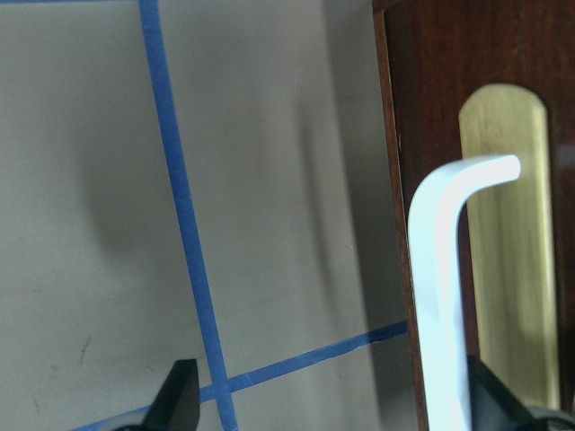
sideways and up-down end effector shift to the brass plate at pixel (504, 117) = right by 0.07m / up by 0.09m
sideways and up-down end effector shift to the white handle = right by 0.04m / up by 0.07m
